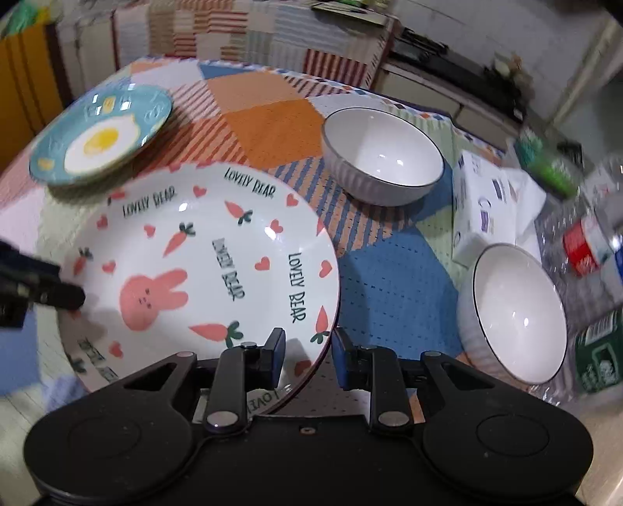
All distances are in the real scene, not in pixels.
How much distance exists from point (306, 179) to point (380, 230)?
0.096 metres

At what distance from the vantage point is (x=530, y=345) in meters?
0.199

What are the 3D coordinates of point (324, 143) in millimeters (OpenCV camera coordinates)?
(16, -117, 252)

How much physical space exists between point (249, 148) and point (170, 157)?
9.5 centimetres

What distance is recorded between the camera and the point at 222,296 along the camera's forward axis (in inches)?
8.34

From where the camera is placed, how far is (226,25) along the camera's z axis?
860 millimetres

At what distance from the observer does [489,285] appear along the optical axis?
0.778ft

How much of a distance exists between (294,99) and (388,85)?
2.771 feet

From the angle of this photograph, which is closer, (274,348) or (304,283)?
(274,348)

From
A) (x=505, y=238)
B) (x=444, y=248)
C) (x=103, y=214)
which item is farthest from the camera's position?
(x=444, y=248)

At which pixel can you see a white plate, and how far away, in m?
[218,272], 0.219 m

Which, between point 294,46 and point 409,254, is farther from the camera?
point 294,46

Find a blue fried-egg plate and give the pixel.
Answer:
(101, 140)

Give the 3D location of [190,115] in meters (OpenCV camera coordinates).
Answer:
(-0.160, -0.213, 0.337)

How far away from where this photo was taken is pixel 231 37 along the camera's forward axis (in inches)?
35.86

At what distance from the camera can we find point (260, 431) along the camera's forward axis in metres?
0.055

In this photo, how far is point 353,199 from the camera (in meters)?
0.300

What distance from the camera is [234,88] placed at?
1.266 feet

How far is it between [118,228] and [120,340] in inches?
3.60
